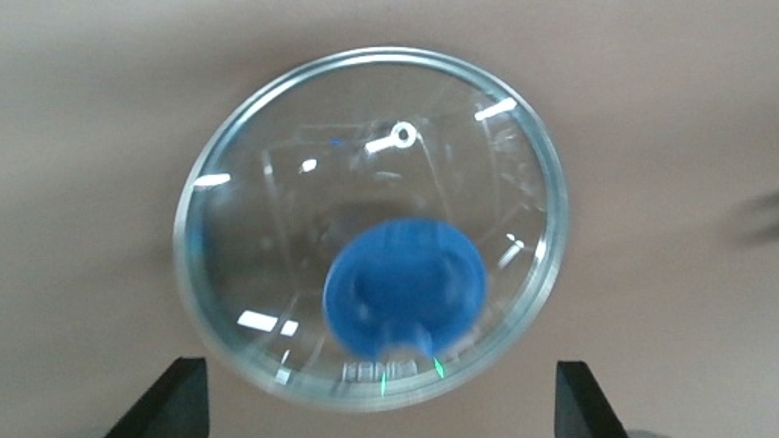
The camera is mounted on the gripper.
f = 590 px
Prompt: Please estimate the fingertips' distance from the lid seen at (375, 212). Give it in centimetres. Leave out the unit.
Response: 10.8

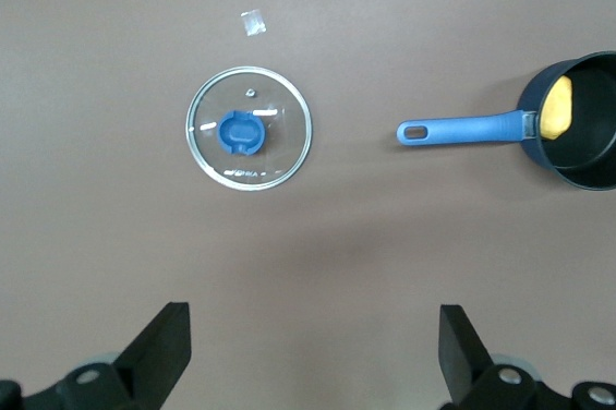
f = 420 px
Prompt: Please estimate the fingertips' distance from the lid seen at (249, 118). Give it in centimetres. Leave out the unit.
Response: 41.4

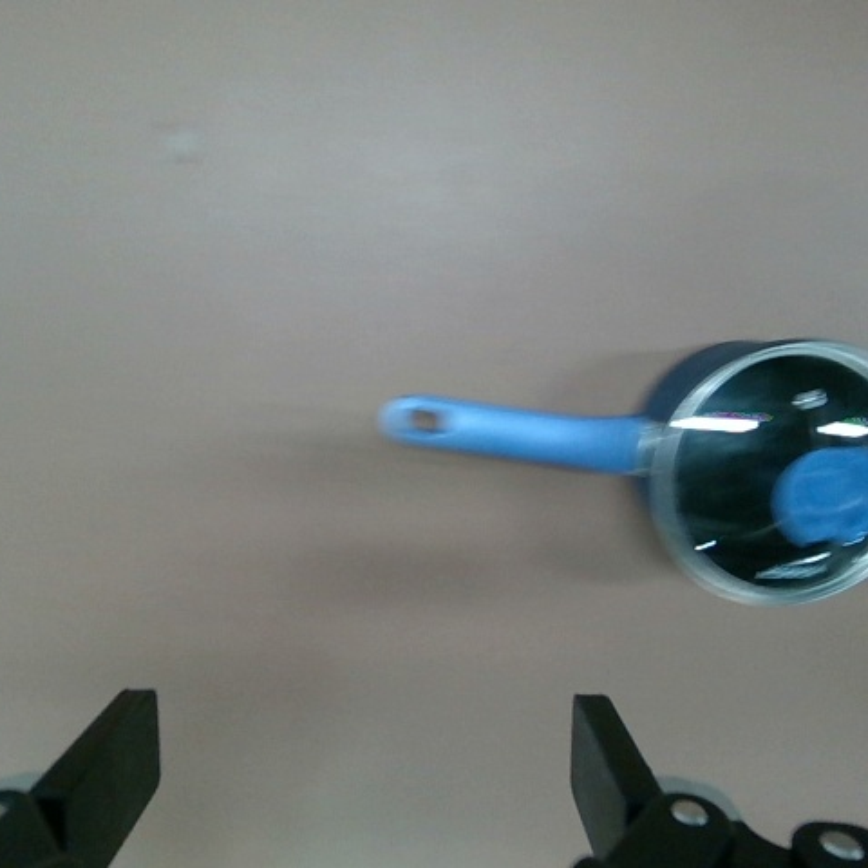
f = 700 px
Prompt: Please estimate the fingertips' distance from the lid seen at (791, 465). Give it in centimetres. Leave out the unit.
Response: 35.3

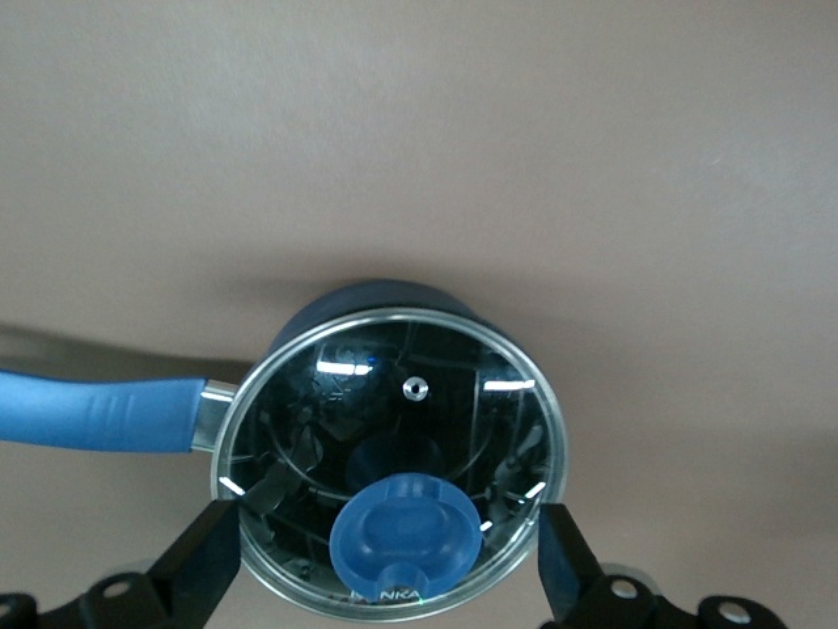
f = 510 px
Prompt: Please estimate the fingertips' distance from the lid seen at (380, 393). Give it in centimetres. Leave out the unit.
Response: 7.8

